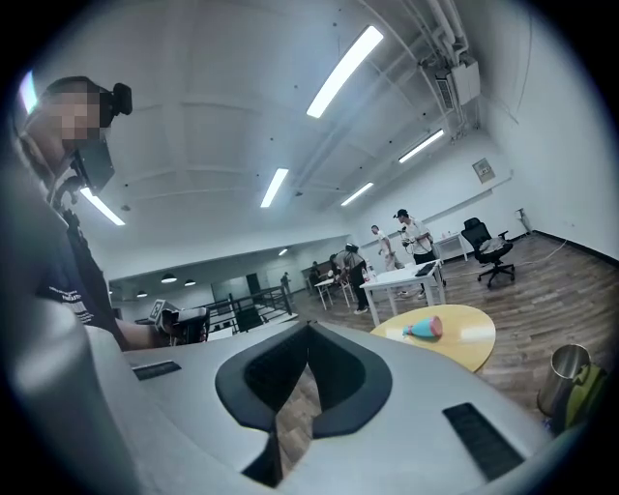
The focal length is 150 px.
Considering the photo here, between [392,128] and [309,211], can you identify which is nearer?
[392,128]

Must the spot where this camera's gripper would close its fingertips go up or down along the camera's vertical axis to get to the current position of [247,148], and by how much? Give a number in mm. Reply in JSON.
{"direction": "up", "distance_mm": 2503}

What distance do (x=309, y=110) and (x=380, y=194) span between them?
5608mm

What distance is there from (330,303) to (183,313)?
5.589 m

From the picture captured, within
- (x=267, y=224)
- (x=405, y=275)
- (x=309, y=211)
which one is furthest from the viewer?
(x=309, y=211)

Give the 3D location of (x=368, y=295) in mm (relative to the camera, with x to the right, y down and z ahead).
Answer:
(996, 789, 2212)

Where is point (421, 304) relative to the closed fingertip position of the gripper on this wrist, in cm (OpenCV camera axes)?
(240.0, 115.4, 241.1)

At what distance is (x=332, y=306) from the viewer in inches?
190.41

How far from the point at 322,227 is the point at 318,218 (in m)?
0.454

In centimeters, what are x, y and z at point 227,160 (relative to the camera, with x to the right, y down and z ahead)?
(-208.7, -227.7, 323.1)

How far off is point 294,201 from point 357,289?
4209 millimetres

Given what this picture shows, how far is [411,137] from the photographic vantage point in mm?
3192

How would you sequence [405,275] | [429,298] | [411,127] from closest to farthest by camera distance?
[429,298]
[405,275]
[411,127]

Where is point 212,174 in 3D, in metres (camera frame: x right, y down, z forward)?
(-2.700, -2.055, 3.482)

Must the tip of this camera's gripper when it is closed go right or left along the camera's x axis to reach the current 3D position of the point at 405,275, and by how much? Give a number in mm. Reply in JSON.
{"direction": "right", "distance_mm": 1369}

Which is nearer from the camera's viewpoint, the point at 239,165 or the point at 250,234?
the point at 239,165

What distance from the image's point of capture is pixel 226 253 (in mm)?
4477

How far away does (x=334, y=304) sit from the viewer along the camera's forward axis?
5.104 meters

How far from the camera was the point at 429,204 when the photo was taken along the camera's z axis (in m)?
4.490

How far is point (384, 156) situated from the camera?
404.4 centimetres

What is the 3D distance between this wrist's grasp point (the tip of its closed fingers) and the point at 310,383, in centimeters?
227.6

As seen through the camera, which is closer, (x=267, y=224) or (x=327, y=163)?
(x=327, y=163)

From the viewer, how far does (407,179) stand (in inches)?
195.74

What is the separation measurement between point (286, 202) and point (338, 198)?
7.499 feet

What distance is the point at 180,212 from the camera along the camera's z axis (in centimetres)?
390.6

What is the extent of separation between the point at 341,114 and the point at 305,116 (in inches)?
33.88

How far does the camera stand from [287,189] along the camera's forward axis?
4846 millimetres
